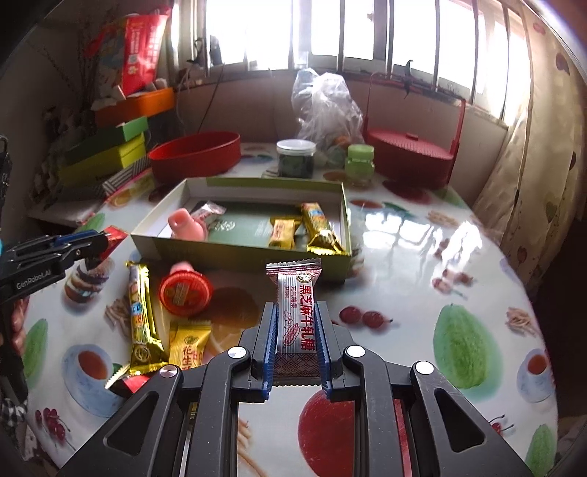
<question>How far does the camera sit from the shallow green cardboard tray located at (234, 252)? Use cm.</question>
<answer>20.9</answer>
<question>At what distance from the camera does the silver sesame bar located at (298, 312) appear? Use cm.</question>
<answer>11.3</answer>
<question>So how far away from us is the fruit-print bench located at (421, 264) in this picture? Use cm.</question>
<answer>23.5</answer>
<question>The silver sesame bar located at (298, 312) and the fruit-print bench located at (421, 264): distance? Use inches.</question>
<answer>7.6</answer>
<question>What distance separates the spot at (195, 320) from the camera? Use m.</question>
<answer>0.175</answer>
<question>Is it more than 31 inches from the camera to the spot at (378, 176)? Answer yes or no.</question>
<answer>No</answer>
